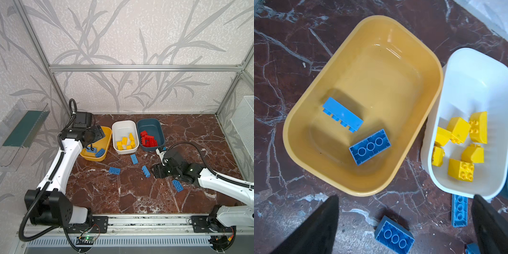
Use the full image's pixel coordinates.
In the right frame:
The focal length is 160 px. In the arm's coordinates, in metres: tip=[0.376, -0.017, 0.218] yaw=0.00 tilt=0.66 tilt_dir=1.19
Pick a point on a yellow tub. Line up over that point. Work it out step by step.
Yellow tub: pixel (399, 53)
Going straight down, the gripper lands at: (371, 159)
Error right in the image ~ 0.049 m
Error up in the image ~ 0.191 m
Image right, in the arm's axes = (cos(yaw), sin(yaw)) = (cos(0.00), sin(0.00)) = (1.000, 0.000)
Image up, in the arm's axes = (-sin(yaw), cos(yaw)) = (0.000, 1.000)
Move = error right * image right + error up * image up = 0.049 * (1.000, 0.000) + 0.191 * (0.000, 1.000) = (0.049, 0.191) m
Target = tip + move = (0.376, -0.017) + (0.049, 0.191) = (0.425, 0.174) m
Length of the move = sqrt(0.049**2 + 0.191**2) = 0.197 m
Lined up before moving (within 0.02 m)? 0.197 >= 0.02, so no
